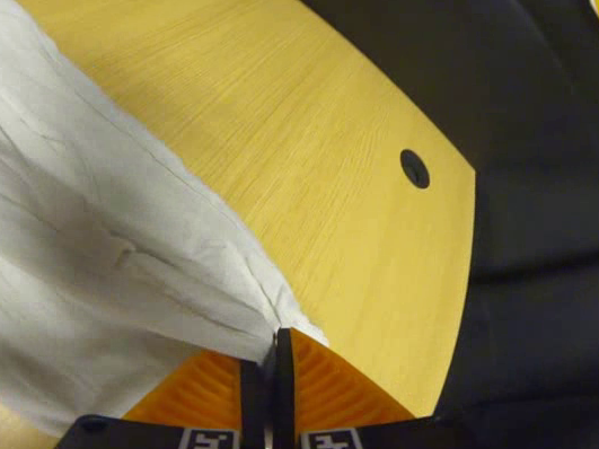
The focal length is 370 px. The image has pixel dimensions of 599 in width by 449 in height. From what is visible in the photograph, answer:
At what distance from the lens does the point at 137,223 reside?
0.166 meters

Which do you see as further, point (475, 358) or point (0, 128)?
point (475, 358)

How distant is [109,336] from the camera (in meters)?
0.146

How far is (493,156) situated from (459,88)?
15.6cm

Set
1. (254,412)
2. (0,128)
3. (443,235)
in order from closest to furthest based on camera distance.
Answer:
(254,412) < (0,128) < (443,235)

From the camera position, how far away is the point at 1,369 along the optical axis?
10.8 centimetres

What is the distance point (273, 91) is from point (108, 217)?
215 mm

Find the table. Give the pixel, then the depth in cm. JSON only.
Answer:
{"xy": [255, 100], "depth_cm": 28.9}

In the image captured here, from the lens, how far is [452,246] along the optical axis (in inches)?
16.62

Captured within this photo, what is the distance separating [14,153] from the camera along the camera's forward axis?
13.2cm

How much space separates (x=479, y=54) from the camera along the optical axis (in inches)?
14.50

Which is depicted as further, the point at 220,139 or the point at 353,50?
the point at 353,50

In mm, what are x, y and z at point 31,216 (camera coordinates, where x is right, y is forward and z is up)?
(-125, 136, 0)

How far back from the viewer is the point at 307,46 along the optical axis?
0.372m

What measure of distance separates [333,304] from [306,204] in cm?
9.1

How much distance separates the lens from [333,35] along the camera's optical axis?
16.56 inches

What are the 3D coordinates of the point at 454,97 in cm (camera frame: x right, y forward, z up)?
(22.8, 45.5, 19.6)

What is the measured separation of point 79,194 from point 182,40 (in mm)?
197
